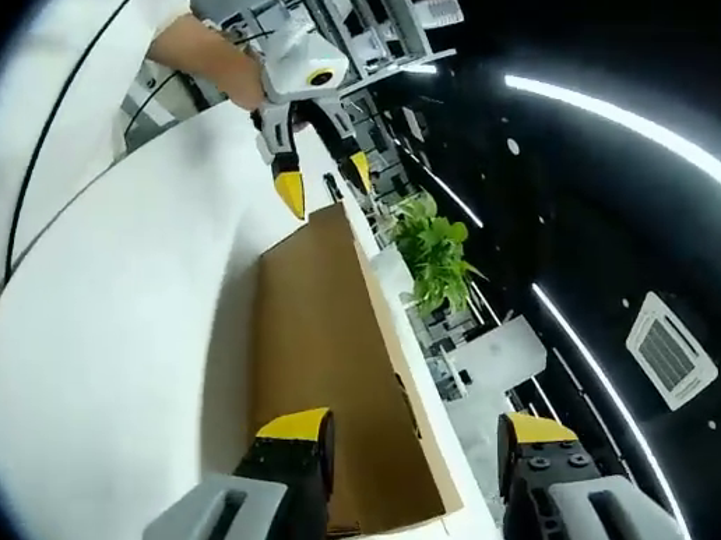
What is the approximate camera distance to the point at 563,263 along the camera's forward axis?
2905mm

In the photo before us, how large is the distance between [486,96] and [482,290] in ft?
11.122

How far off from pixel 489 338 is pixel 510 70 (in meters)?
4.421

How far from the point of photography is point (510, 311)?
477.4 cm

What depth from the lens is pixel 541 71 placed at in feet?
5.802

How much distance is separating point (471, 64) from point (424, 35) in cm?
151.3

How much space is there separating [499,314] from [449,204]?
87.48 inches

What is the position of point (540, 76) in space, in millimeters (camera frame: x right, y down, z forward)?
(1494, -1774, 1823)

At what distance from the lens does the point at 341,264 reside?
0.239 meters

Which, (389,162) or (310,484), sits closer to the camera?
(310,484)

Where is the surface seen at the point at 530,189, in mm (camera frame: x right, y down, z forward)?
(1992, -1005, 3006)

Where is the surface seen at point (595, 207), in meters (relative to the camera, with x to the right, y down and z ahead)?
(2.094, -0.610, 1.993)

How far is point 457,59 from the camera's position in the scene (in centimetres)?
287.2

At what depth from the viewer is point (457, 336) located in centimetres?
513.7

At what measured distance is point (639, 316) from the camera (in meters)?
1.631

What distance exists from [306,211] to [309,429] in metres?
0.567

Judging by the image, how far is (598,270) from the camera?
7.429 ft

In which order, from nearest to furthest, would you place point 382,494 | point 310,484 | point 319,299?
point 310,484
point 382,494
point 319,299

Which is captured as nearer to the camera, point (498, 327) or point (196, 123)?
point (196, 123)

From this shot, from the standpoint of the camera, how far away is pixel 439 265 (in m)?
0.810

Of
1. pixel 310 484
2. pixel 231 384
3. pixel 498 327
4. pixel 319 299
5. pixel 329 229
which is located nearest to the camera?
pixel 310 484

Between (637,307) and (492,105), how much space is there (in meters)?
2.761

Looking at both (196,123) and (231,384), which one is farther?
(196,123)
